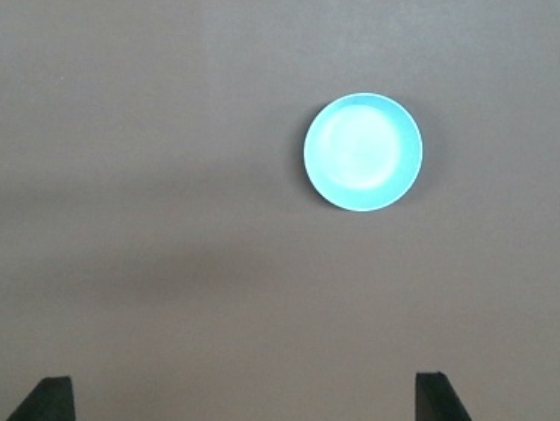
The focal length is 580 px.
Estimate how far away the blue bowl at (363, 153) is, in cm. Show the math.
Physical span ≈ 12.6 cm
Edge pixels: (303, 152), (422, 152)
Span in pixels = 422 − 303 = 119 px
Distance = focal length × physical span ÷ span in pixels = 580 × 12.6 ÷ 119 = 61.4 cm
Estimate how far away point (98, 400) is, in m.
0.670
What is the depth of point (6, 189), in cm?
64.2
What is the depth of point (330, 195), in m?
0.612
